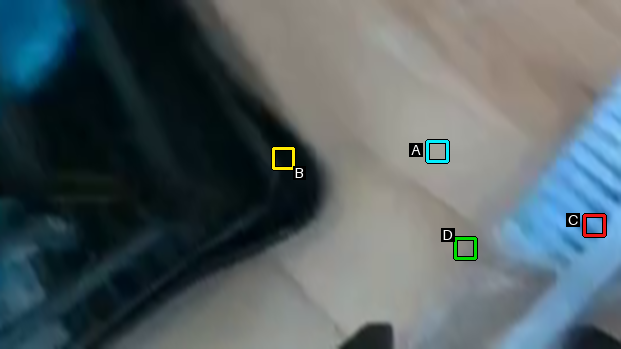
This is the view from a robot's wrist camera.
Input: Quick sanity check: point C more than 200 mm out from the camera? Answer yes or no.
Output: No
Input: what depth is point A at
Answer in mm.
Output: 114 mm
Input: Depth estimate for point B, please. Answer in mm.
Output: 116 mm
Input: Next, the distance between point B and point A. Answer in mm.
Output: 24 mm
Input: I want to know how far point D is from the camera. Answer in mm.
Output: 112 mm
